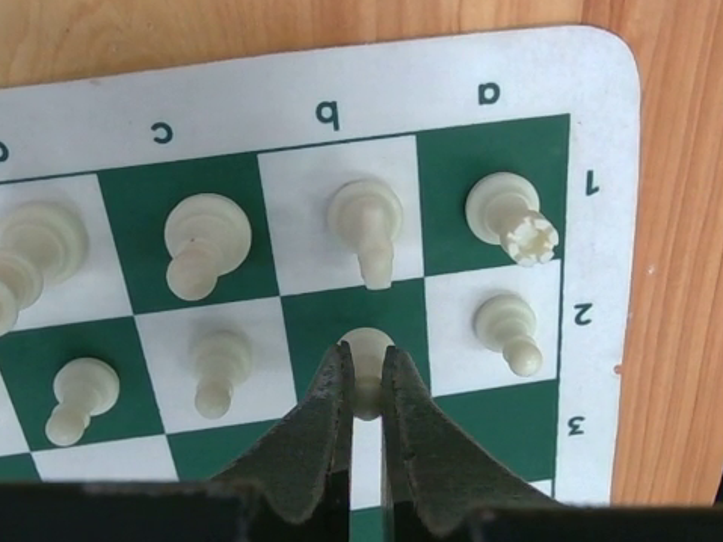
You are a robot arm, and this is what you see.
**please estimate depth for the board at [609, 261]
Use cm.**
17.1 centimeters.

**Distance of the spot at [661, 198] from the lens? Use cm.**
16.7 centimeters.

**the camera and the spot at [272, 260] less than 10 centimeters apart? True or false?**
False.

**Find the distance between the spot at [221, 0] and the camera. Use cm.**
14.0 centimeters.

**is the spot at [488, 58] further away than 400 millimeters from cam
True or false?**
False.

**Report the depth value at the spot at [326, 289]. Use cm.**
16.7 centimeters.

